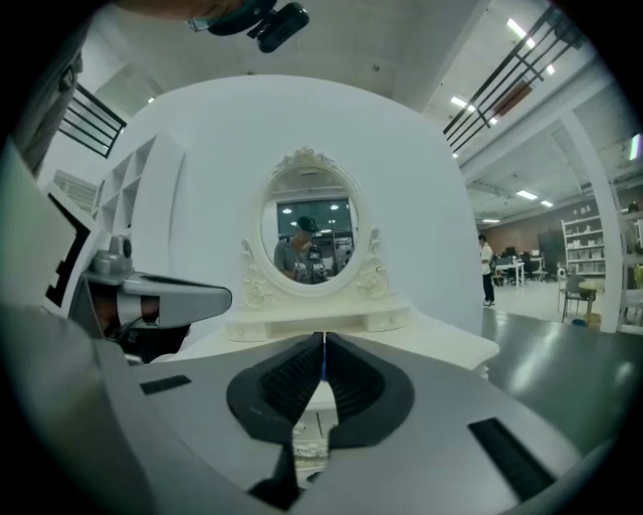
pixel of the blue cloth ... Not found.
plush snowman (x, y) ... Not visible.
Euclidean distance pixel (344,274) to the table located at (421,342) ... 39 centimeters.
